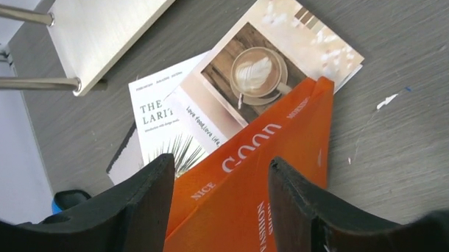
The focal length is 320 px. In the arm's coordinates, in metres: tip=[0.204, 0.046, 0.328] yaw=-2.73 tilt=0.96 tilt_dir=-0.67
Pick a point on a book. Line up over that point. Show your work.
Book: pixel (278, 48)
Spot straight below the gripper: (357, 121)
Error right in the image ≈ -0.084 m
Error up in the image ≈ 0.093 m
Image right, in the arm's axes = (cos(yaw), sin(yaw)) = (cos(-2.73), sin(-2.73)) = (-0.916, -0.400)
Image up, in the arm's axes = (-sin(yaw), cos(yaw)) = (0.400, -0.916)
Move = error right × image right + error up × image up = -0.084 × (-0.916, -0.400) + 0.093 × (0.400, -0.916) = (0.114, -0.052) m
New position = tip + move = (0.204, 0.046) + (0.114, -0.052) = (0.318, -0.006) m
Distance to move = √(0.114² + (-0.052)²) = 0.125 m
Lined up to begin with (within 0.02 m)? 0.125 ≥ 0.02, so no
